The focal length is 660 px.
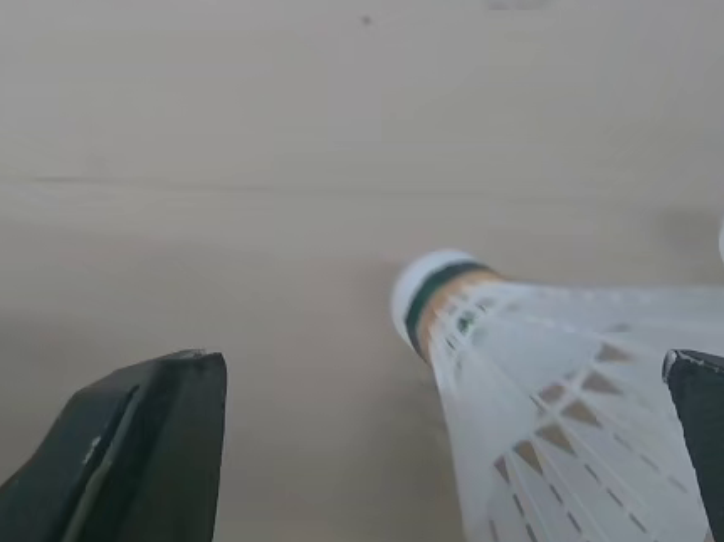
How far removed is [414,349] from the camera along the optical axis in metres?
0.169

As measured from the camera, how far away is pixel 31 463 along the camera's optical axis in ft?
0.210

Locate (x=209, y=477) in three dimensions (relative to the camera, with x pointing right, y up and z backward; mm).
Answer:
(-20, -28, -87)

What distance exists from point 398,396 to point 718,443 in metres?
0.085

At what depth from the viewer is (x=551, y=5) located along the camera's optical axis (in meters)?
0.311

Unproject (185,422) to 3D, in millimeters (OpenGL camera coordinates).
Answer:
(-21, -18, -78)

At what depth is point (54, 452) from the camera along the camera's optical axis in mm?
64

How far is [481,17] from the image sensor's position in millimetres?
310

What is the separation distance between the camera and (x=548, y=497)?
131 mm

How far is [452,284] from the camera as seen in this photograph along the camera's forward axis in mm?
155

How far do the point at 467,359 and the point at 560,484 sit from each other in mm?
33

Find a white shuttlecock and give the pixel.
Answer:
(550, 391)

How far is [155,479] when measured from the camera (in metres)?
0.066
